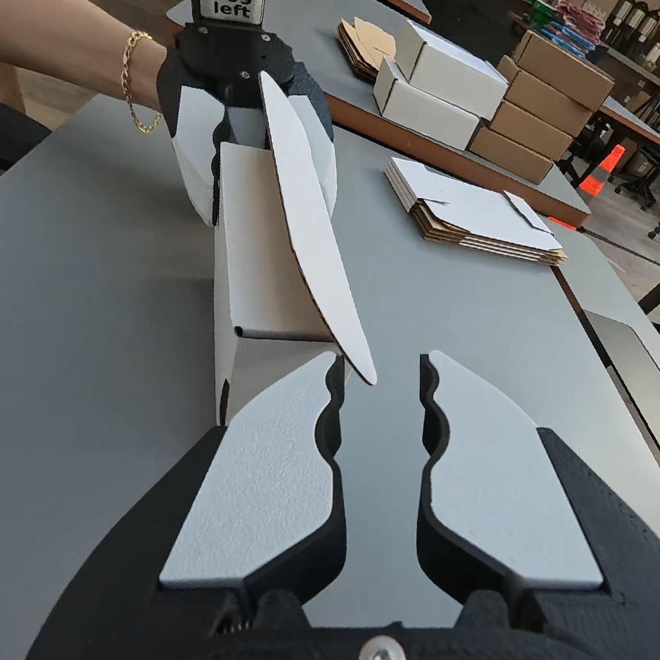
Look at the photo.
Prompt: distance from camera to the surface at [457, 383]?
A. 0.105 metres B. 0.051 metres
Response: A.

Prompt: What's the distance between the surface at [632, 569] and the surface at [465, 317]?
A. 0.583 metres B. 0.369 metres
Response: B.

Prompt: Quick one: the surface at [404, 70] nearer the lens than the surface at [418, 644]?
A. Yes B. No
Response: B.

